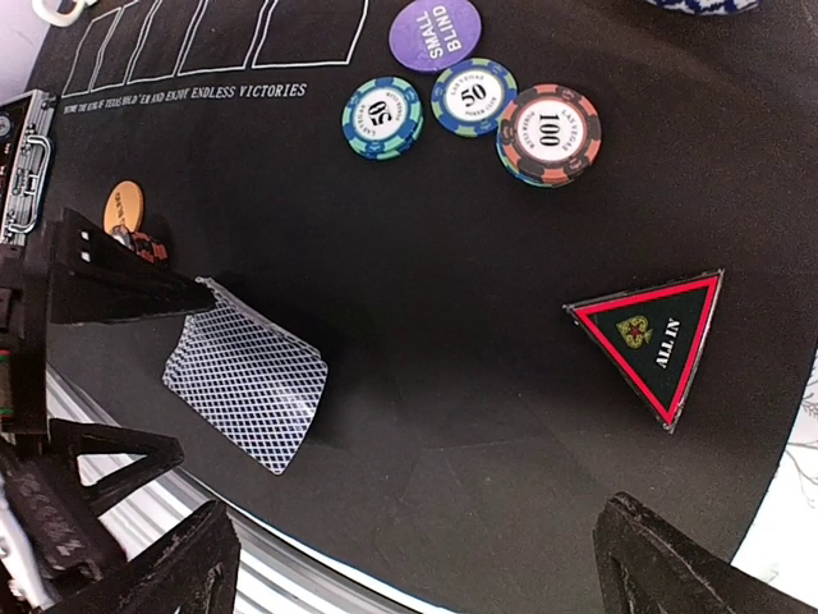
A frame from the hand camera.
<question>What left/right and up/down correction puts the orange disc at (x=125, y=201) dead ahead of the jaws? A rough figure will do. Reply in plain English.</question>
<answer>21 cm to the left and 4 cm up to line up with the orange disc at (x=125, y=201).</answer>
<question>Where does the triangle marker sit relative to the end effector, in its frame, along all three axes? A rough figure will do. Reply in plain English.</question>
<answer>9 cm to the right, 1 cm up and 7 cm forward.</answer>
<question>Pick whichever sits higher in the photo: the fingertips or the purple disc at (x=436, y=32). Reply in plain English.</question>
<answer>In the photo, the purple disc at (x=436, y=32) appears higher than the fingertips.</answer>
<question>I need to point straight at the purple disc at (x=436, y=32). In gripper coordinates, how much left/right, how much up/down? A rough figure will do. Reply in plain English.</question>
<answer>Aligning the claw with the purple disc at (x=436, y=32) in the gripper's own frame takes 1 cm to the right and 13 cm up.</answer>
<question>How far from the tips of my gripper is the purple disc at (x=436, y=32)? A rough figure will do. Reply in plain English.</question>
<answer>It measures 21 cm.</answer>
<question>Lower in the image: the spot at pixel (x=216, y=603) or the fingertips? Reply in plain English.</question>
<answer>The spot at pixel (x=216, y=603) is lower in the image.</answer>
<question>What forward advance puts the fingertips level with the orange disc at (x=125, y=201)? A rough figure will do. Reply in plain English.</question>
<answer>21 cm.</answer>
